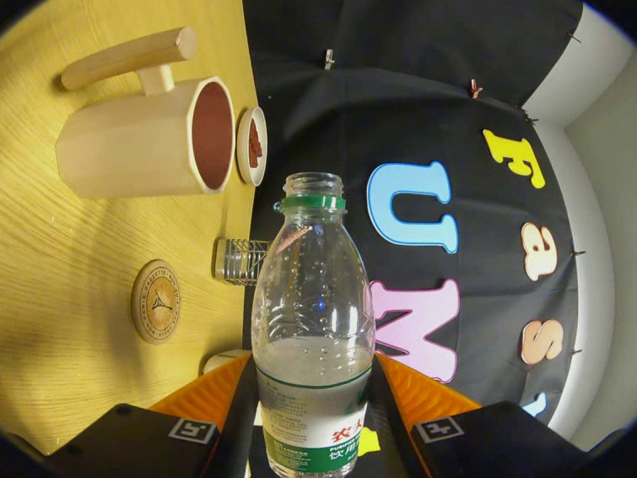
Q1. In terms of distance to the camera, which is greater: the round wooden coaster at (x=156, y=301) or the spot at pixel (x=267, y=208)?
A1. The spot at pixel (x=267, y=208).

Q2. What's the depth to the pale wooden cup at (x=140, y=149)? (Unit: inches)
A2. About 4.6 in.

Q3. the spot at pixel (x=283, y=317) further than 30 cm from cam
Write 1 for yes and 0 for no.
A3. 0

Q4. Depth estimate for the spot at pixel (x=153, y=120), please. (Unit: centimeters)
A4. About 11.1 cm.

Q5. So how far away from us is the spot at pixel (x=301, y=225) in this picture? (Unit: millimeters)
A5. About 126 mm.

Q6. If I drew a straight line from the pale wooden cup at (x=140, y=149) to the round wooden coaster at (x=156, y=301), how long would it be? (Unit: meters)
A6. About 0.175 m.

